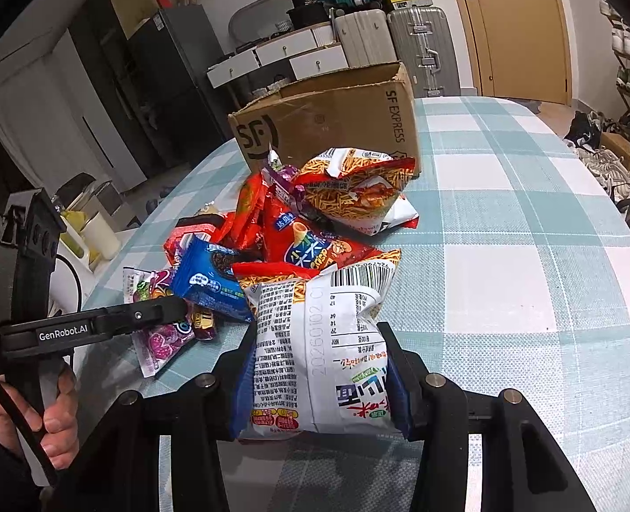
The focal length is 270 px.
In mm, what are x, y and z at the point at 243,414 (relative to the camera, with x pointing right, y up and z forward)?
(-23, -50, 73)

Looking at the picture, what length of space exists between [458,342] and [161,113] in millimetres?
3149

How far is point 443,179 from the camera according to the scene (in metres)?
0.279

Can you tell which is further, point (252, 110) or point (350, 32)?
point (350, 32)

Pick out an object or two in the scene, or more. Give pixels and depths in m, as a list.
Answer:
- white noodle-snack bag [319,355]: 0.092 m

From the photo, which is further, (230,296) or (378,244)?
(378,244)

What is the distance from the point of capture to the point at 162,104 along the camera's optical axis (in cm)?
215.2

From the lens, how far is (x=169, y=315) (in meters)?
0.194

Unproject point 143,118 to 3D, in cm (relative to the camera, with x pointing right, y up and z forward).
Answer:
(-198.1, 160.0, 236.8)

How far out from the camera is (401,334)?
177mm

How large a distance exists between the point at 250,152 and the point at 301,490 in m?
0.370

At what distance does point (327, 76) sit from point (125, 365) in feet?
1.654

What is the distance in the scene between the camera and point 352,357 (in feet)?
0.295

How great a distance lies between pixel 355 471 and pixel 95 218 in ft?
3.083

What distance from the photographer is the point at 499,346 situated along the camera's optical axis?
141 millimetres

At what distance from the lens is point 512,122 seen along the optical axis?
33.1 centimetres

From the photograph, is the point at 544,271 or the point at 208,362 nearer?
the point at 544,271

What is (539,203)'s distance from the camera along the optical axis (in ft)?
0.673
